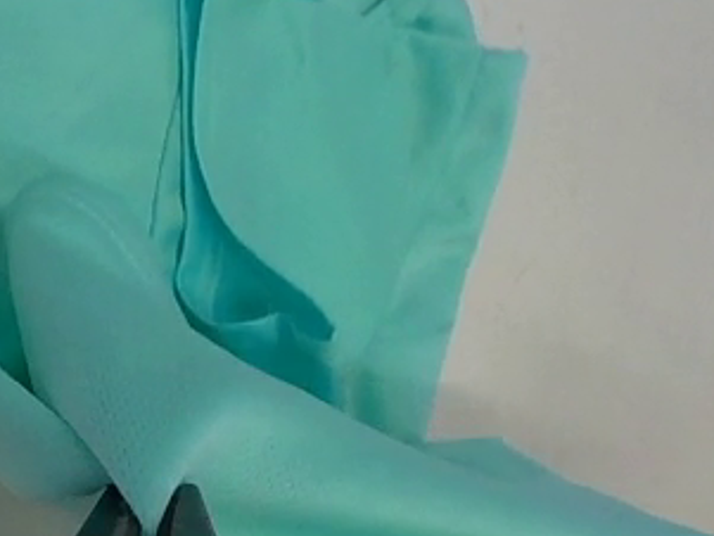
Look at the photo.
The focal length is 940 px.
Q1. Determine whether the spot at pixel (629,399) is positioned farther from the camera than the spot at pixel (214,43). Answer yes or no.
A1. Yes.

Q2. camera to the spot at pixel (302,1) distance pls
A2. 34.7 cm.

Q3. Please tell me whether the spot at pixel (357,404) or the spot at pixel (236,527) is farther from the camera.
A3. The spot at pixel (357,404).

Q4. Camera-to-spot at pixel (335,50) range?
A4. 36.1 cm.

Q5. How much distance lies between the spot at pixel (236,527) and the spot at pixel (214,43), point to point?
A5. 20.0 cm.

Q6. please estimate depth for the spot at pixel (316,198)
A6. 34.7 cm.

